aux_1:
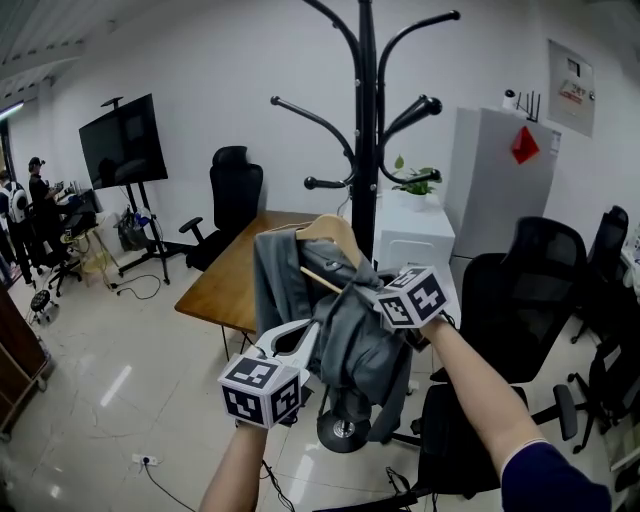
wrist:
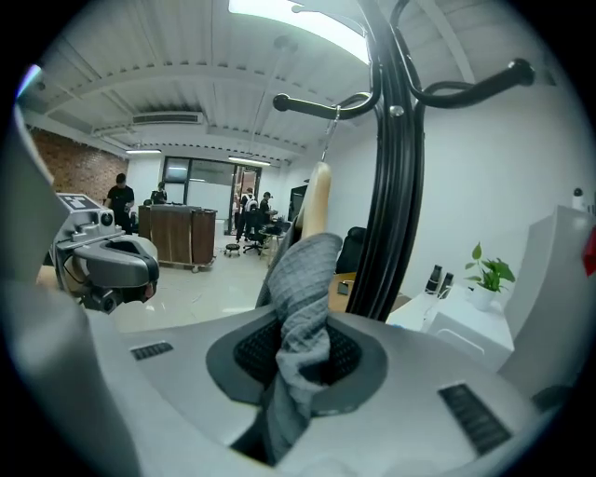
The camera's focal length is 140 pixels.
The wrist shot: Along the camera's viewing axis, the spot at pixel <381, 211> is 0.11 meters out.
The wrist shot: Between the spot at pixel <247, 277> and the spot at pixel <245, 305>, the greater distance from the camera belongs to the spot at pixel <247, 277>.
